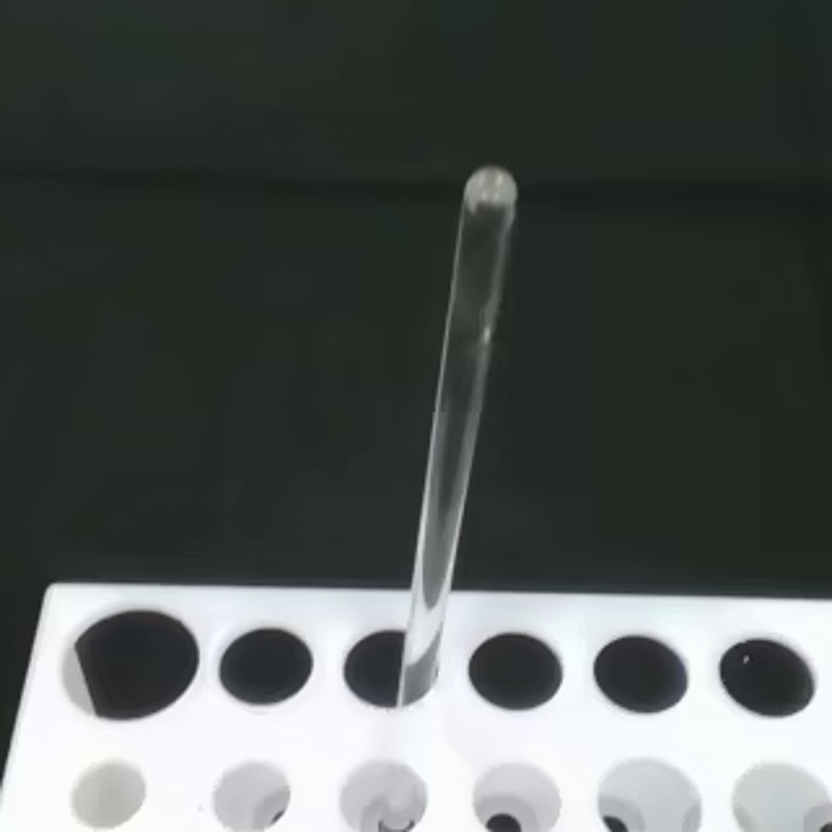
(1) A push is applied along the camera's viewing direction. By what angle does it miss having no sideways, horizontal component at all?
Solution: 40 degrees
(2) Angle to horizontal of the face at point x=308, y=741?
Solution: 1 degree
